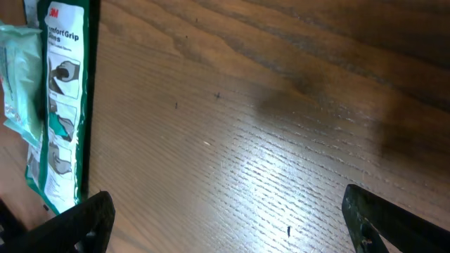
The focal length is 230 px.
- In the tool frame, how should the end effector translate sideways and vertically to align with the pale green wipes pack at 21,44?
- Move 21 cm left and 5 cm up.
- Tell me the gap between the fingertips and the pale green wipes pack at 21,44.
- I'd put it at 27 cm.
